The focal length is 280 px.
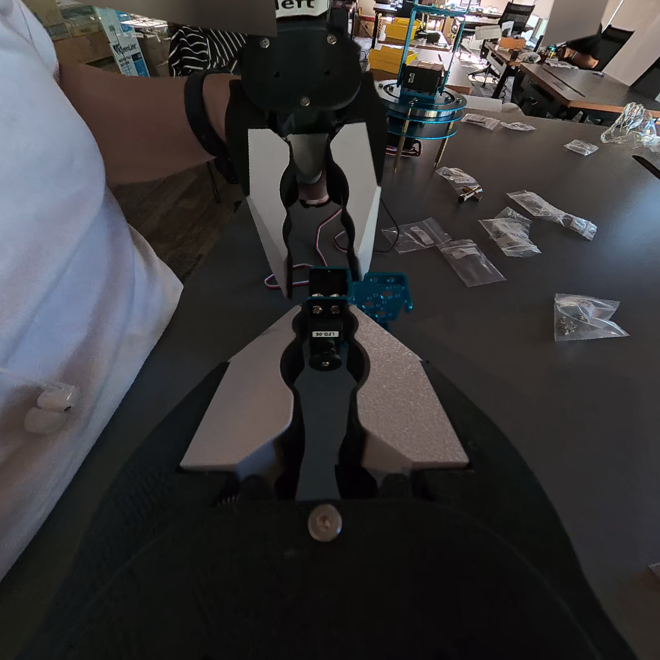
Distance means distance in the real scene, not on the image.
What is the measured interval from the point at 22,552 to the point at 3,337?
0.323 feet

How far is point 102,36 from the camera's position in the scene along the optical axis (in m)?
2.232

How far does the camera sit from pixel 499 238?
294 millimetres

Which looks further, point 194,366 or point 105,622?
point 194,366

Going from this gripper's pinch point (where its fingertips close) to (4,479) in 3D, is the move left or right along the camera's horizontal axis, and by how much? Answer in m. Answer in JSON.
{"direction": "left", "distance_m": 0.123}

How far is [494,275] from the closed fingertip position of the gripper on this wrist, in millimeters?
195

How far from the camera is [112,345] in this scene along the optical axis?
0.148 m

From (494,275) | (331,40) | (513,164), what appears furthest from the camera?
(513,164)

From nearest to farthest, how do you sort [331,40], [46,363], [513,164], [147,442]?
[147,442] → [46,363] → [331,40] → [513,164]

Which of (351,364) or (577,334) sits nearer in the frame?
(351,364)

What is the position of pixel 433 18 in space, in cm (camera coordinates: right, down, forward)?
(139.9, -419.3, 372.6)

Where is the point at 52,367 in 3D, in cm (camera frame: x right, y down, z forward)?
(-12.3, 1.6, 12.2)

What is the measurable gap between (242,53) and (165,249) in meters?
1.941

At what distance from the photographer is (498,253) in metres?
0.285

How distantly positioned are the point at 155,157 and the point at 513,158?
1.637ft

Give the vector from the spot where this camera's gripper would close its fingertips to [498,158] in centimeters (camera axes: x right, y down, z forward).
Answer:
(26.6, -25.5, 28.0)

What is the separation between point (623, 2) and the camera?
3.931m

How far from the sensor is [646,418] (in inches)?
7.28

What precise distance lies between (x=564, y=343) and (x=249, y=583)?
266mm

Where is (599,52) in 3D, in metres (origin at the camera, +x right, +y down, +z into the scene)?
(3.002, -3.094, 3.083)

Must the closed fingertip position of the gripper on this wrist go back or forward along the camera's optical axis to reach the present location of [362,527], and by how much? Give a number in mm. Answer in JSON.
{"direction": "back", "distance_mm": 104}

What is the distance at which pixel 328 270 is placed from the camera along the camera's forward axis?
6.69 inches

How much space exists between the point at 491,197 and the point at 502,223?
0.068 m

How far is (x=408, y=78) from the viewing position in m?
0.326

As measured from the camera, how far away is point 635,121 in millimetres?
488

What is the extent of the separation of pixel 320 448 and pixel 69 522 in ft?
0.403

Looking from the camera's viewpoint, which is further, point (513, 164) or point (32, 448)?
point (513, 164)
